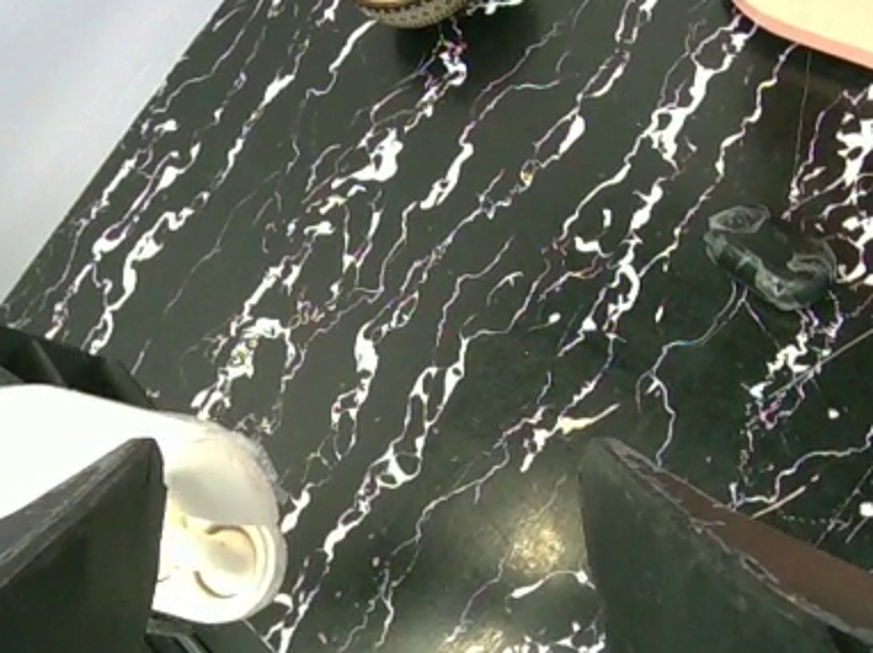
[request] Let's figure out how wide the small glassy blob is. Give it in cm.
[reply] 4.0
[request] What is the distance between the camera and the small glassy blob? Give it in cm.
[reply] 45.7
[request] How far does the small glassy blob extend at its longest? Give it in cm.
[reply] 6.8
